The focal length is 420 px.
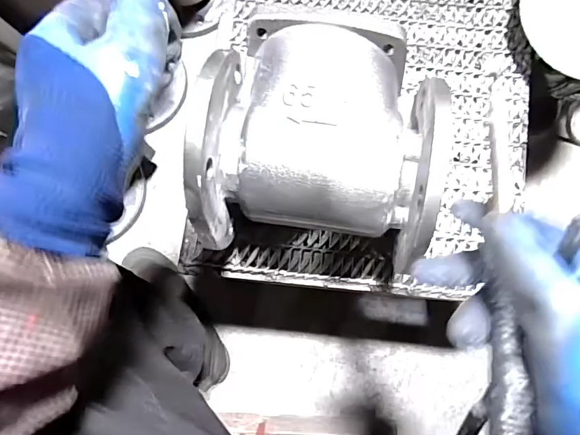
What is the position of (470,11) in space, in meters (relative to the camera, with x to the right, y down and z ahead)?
(0.228, -0.259, 0.516)

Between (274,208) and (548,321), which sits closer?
(548,321)

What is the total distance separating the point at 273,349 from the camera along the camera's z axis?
0.656 m

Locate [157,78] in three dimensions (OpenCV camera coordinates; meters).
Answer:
(-0.067, -0.071, 0.229)

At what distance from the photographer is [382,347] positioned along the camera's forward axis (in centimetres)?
64.7

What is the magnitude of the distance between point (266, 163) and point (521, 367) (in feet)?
0.768

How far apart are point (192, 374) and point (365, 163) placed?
341 millimetres

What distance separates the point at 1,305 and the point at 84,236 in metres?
0.045

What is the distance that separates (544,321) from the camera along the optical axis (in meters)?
0.183

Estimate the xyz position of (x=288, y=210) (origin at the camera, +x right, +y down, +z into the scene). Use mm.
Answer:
(0, -5, 364)

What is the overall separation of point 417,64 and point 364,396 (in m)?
0.492

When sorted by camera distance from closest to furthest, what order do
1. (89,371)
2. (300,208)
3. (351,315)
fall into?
(89,371)
(300,208)
(351,315)

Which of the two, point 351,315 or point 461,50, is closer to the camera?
point 461,50

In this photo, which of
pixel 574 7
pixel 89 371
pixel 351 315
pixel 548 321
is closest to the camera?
pixel 548 321

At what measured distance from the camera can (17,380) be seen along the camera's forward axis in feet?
0.647

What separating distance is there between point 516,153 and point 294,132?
0.300 metres

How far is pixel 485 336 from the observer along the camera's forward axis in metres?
0.217

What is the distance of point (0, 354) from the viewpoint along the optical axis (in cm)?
20.0

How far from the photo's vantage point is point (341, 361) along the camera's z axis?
0.645 m

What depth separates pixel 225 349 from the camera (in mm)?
639

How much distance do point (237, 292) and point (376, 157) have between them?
402 mm

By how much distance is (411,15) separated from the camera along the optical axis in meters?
0.523

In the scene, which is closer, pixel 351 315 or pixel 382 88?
pixel 382 88
